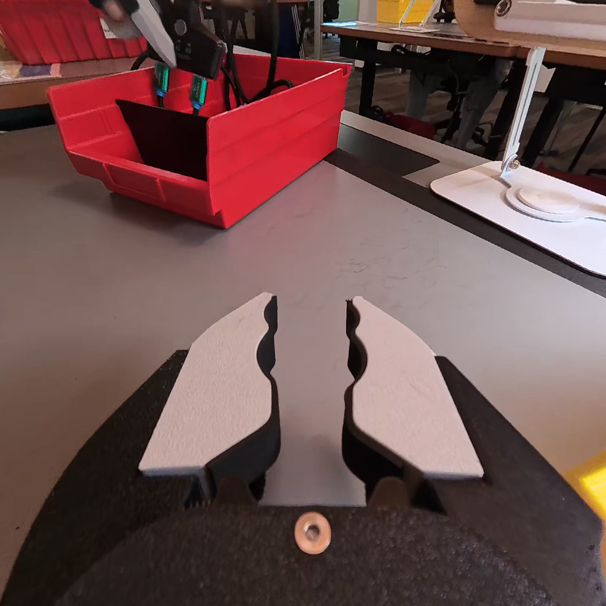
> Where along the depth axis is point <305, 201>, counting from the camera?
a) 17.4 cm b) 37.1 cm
b
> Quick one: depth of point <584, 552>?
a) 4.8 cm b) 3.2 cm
a
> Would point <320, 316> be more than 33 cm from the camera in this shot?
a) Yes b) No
b
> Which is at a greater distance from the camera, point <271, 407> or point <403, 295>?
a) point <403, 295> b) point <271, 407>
a
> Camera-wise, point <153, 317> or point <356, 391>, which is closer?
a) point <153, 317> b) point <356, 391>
b
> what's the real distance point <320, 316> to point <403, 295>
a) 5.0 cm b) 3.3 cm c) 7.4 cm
c
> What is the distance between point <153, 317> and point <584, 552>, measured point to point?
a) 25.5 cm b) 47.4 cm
a
